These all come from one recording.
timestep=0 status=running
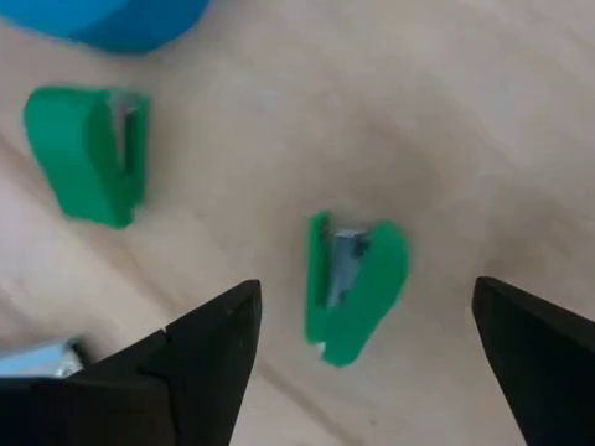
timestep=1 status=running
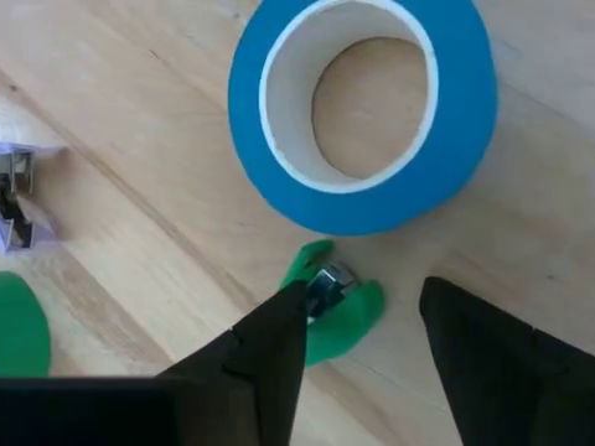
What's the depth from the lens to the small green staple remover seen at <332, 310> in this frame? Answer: Approximately 4.2 inches.
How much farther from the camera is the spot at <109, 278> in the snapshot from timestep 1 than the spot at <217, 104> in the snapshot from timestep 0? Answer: 1.2 inches.
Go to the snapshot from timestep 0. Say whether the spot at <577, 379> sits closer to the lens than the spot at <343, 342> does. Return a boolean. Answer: True
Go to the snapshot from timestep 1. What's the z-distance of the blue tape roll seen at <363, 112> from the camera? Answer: Approximately 4.1 inches.
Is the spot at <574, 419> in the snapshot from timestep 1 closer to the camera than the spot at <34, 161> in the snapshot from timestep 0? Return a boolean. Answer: True
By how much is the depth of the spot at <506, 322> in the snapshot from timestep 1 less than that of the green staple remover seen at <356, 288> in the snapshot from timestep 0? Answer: 1.3 inches.
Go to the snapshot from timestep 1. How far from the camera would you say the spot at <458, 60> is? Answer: Approximately 3.2 inches.
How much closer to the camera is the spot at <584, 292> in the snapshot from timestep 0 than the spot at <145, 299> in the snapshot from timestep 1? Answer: 1.6 inches.
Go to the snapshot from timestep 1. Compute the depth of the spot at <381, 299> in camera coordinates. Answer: Approximately 4.2 inches.
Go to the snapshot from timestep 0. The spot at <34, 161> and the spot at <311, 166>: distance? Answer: Approximately 3.8 inches.
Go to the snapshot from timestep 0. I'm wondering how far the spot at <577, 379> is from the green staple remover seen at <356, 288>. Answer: Approximately 2.1 inches.
